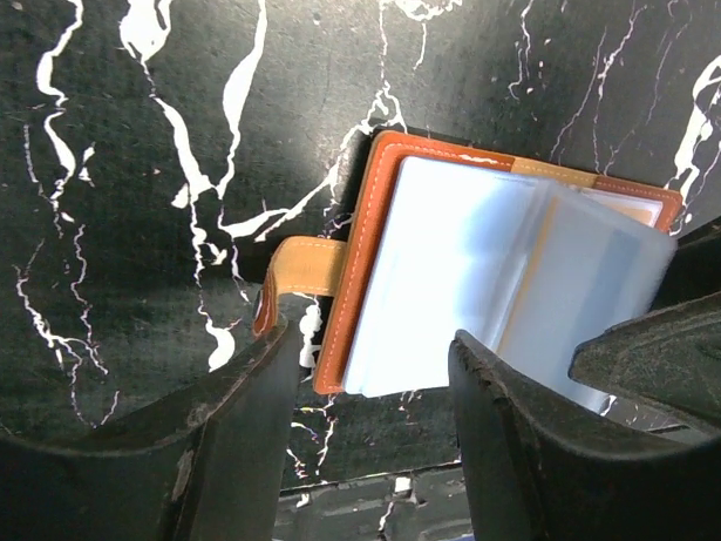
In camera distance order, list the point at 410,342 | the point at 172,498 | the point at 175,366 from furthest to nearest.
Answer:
the point at 410,342
the point at 175,366
the point at 172,498

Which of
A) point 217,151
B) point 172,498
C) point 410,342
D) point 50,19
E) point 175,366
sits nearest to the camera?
point 172,498

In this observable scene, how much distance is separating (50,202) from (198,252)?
0.142ft

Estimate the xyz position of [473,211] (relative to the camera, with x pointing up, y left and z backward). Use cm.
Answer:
(2.2, -4.2, -18.8)

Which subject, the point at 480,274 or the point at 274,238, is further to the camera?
the point at 480,274

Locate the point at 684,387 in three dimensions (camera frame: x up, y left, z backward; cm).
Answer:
(-3.3, -9.1, -13.7)

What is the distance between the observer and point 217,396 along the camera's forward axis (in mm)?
93

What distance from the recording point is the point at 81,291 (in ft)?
0.52

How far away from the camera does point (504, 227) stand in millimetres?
196

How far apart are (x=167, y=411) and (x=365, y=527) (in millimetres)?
219

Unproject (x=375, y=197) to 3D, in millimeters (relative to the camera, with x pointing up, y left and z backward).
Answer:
(25, -5, -173)

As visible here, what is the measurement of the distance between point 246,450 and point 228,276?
89 millimetres

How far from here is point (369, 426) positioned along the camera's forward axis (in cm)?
23.2

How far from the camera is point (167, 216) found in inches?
6.23

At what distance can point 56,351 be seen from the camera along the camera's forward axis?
0.17 meters

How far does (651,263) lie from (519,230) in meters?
0.05

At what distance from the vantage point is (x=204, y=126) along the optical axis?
15.0 centimetres

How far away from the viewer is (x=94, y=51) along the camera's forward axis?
13.3 centimetres

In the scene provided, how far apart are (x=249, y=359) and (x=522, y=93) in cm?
13.5

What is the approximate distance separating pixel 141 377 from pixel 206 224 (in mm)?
62

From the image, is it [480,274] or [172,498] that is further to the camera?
[480,274]

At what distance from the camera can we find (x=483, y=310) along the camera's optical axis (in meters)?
0.21
